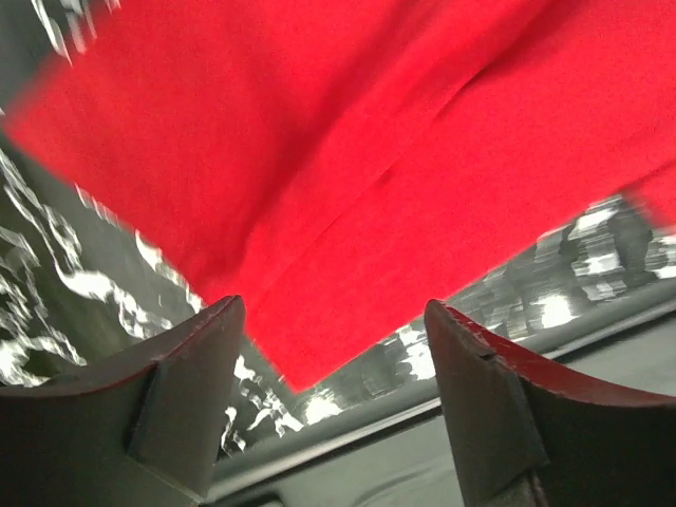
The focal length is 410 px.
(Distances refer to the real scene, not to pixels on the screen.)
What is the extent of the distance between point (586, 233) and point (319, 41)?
0.768ft

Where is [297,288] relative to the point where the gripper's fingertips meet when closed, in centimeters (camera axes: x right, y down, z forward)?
(-2.7, 0.2, 13.0)

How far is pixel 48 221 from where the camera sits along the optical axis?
0.822 ft

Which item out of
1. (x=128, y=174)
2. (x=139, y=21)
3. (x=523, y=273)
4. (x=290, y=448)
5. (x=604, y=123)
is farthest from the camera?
(x=290, y=448)

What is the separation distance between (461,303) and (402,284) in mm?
55

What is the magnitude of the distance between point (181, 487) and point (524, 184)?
0.27 meters

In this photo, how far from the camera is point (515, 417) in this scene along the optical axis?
2.88 inches

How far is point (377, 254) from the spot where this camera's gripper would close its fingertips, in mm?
130

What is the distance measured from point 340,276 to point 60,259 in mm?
180

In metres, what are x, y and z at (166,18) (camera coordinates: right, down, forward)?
(-0.093, -0.129, 0.220)

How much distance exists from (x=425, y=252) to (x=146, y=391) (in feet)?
0.74

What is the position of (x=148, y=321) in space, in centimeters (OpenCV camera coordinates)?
(-13.2, 4.4, 28.3)

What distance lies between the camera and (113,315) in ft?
0.91

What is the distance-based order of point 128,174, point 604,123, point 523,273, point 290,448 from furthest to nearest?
point 290,448 > point 523,273 > point 604,123 > point 128,174

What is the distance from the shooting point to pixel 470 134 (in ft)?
0.85

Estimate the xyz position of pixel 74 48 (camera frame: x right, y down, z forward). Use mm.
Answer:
(-144, -114, 221)

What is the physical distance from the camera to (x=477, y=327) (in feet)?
0.38

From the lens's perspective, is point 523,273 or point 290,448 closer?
point 523,273

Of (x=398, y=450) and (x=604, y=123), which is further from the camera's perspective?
(x=398, y=450)

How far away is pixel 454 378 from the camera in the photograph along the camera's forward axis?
4.43 inches

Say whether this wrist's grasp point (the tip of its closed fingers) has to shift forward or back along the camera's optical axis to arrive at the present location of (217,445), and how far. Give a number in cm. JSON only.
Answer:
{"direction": "back", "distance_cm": 3.1}

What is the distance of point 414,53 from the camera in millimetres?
236

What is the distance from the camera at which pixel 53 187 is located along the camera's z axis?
0.24 meters

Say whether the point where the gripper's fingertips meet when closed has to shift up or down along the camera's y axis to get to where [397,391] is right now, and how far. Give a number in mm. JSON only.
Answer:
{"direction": "down", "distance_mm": 89}

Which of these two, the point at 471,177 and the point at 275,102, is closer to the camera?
the point at 275,102

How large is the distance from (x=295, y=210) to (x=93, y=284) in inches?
5.61

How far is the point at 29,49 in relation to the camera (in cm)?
21.9
